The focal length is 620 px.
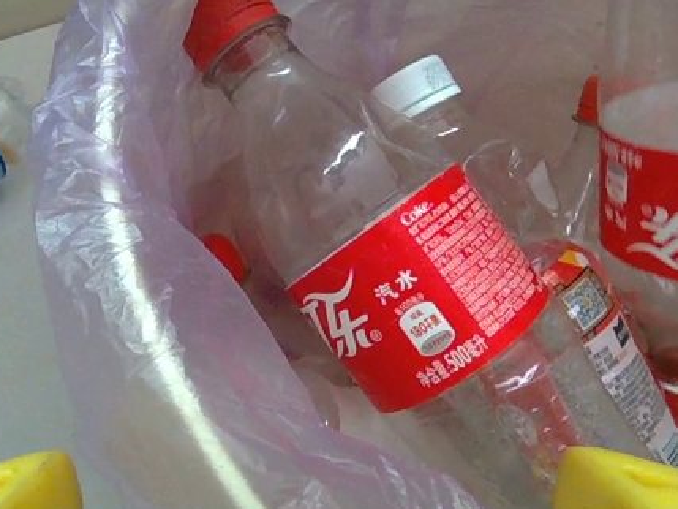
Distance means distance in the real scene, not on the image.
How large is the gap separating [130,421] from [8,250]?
14.39 inches

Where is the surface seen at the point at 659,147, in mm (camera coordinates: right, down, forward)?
(84, -28, 167)

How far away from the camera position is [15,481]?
7.8 cm

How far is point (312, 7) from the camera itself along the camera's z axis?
21.0 centimetres

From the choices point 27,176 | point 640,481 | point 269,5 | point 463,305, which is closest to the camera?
point 640,481

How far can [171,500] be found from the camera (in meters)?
0.088

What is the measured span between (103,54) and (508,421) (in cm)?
13.4

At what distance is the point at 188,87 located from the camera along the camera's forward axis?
0.624ft

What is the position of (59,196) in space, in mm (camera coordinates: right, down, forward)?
(-45, -9, 98)

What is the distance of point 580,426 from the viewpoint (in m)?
0.173

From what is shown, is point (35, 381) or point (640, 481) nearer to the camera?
point (640, 481)

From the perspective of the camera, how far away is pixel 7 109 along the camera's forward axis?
1.291 ft

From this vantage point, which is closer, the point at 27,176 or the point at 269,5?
the point at 269,5

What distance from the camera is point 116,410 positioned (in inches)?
3.55

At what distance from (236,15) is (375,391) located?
0.378 ft

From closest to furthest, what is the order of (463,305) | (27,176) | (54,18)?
(463,305) < (27,176) < (54,18)

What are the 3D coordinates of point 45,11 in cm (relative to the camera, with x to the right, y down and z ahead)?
(-25.8, -21.3, 52.7)

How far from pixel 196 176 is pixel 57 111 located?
11.2cm

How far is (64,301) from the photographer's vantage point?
9.4 cm

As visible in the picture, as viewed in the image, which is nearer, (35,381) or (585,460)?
(585,460)

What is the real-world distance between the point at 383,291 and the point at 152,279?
0.081 metres

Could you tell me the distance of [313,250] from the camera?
0.172 meters
